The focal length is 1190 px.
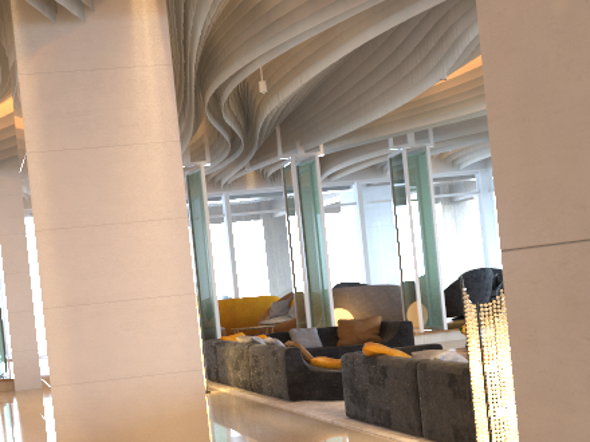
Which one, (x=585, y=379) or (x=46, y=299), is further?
(x=46, y=299)

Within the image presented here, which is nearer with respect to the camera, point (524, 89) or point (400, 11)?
point (524, 89)

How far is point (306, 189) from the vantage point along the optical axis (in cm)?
2095

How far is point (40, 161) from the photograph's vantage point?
9.40 metres

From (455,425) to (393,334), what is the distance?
336 inches

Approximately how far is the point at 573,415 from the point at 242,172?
2255 centimetres

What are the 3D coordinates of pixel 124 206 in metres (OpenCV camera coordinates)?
(-1.38, -0.11, 9.55)

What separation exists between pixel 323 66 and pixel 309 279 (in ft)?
28.3

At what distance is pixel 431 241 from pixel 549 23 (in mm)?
20012

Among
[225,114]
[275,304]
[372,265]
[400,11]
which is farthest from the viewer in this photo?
[372,265]

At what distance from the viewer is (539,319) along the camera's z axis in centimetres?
122

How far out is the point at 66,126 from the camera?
373 inches

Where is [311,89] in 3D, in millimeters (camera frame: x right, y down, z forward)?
(215, -1818, 16775)

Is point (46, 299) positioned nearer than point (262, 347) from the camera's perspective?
Yes

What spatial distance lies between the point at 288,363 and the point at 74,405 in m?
3.54

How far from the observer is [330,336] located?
17.0 m

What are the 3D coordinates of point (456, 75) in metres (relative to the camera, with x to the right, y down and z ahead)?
(2.23, -2.01, 17.14)

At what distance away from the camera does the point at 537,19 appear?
3.88ft

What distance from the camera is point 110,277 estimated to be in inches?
373

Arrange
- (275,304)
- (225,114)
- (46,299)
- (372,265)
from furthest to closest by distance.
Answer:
(372,265) → (275,304) → (225,114) → (46,299)

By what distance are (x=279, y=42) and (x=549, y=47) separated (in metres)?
10.3

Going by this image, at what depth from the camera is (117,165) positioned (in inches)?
376

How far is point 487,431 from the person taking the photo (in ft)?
21.1
